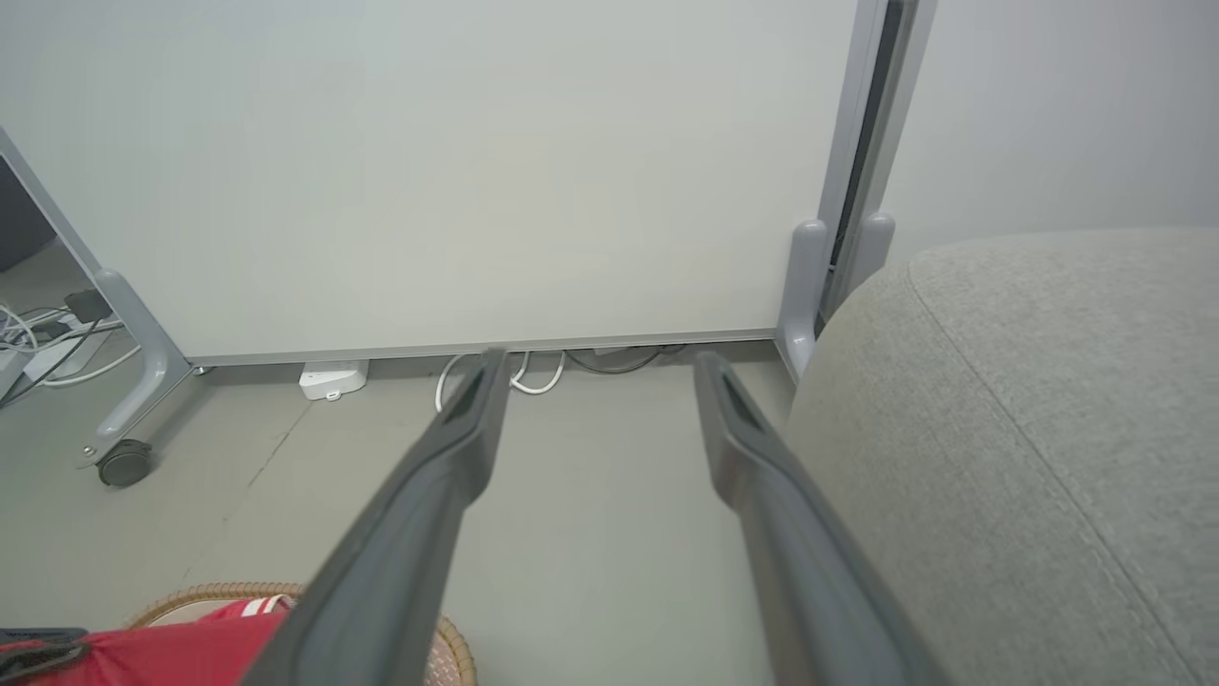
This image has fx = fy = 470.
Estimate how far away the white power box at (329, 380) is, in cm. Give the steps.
True size ≈ 10.0 cm
Endpoints: (299, 382), (366, 379)
Apparent size = √((366 - 299)² + (382 - 379)²) = 67 px
Distance from the camera = focal length × true size / apparent size = 470 × 10.0 / 67 = 70.1 cm
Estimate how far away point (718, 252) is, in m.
0.59
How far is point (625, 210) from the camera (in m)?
0.55
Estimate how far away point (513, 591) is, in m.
0.48
